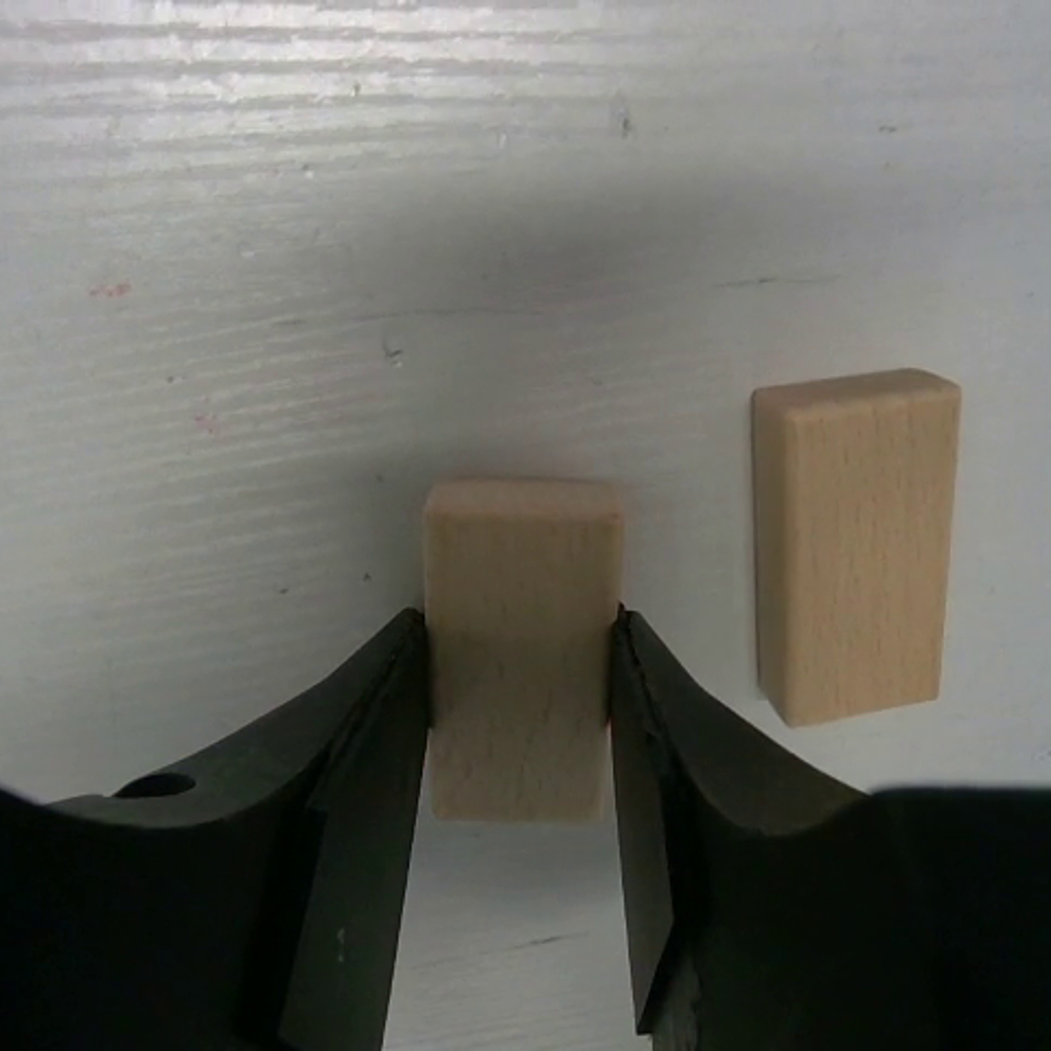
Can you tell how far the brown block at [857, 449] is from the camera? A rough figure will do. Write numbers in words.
thirteen centimetres
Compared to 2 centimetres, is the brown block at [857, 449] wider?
yes
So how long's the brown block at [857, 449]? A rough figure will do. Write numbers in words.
six centimetres
